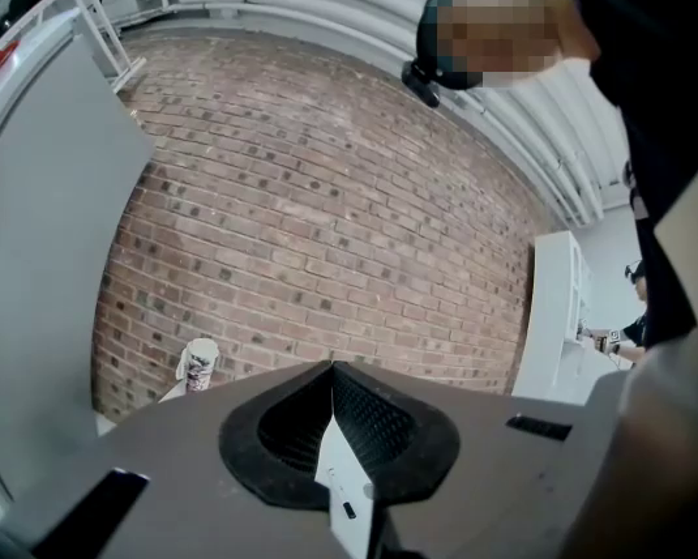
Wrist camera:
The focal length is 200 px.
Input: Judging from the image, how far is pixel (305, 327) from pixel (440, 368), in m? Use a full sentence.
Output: Pixel (440, 368) lies at a distance from pixel (305, 327) of about 0.651 meters.
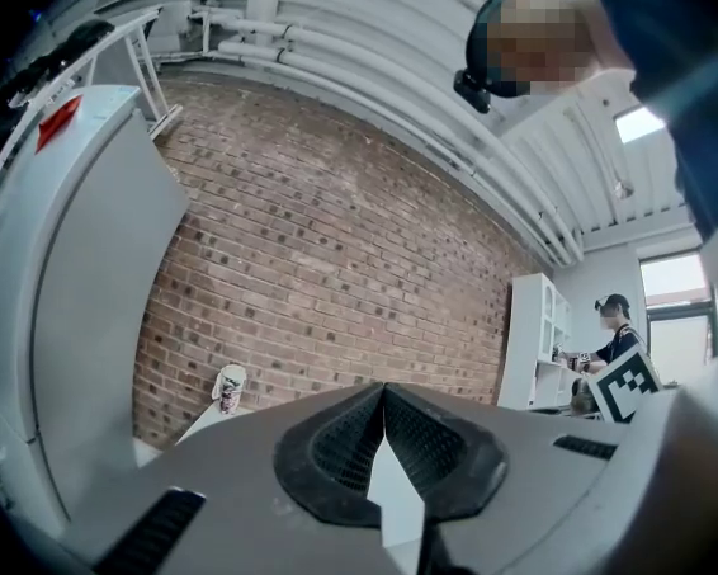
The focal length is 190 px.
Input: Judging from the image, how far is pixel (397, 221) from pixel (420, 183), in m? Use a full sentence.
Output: Pixel (420, 183) lies at a distance from pixel (397, 221) of about 0.391 meters.
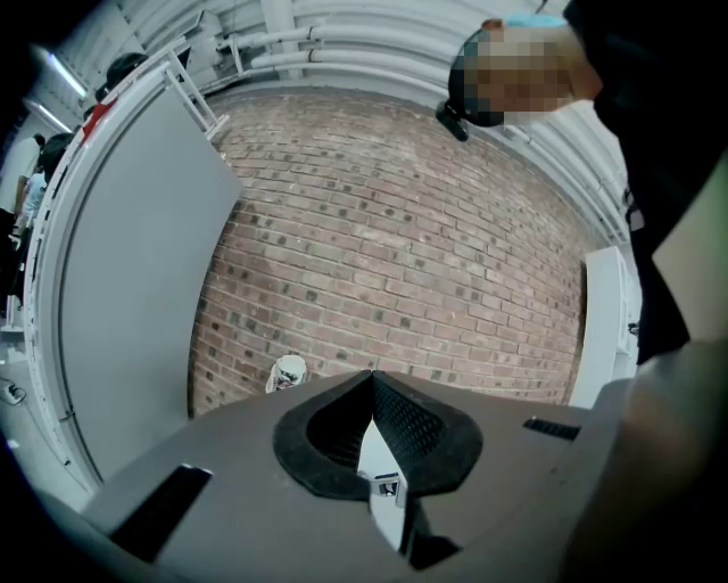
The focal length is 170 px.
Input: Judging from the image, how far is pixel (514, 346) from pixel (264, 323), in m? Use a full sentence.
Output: Pixel (264, 323) lies at a distance from pixel (514, 346) of about 1.089 meters.
